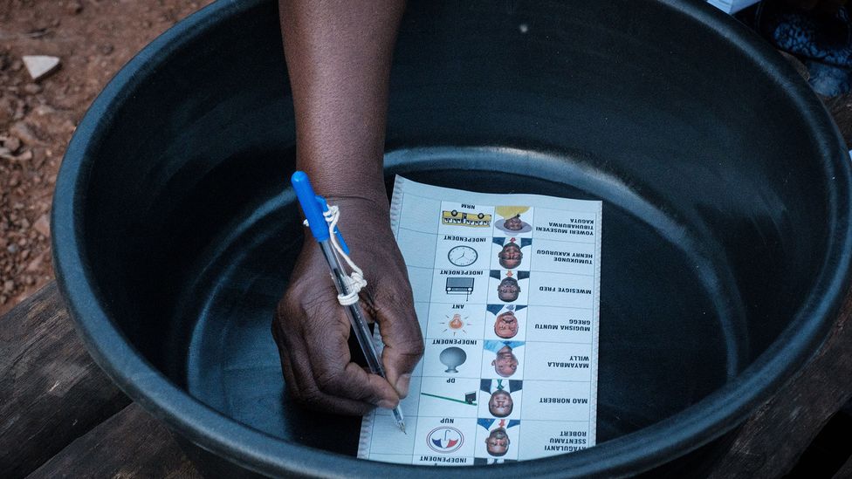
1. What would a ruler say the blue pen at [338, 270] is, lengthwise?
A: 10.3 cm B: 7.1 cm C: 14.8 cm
C
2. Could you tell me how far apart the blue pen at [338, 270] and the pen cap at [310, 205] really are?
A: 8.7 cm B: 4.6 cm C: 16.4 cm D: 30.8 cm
B
